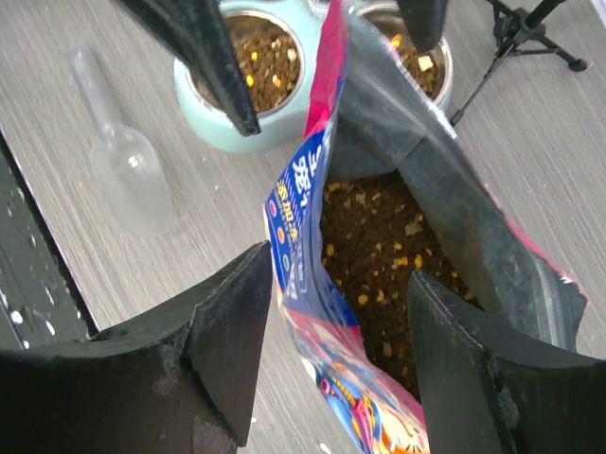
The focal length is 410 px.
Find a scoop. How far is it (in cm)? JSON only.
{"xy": [126, 165], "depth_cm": 42.6}
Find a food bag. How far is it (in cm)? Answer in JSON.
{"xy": [377, 132], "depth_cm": 19.4}
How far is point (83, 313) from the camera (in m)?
0.423
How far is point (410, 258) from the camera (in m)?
0.363
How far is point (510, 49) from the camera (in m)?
0.449
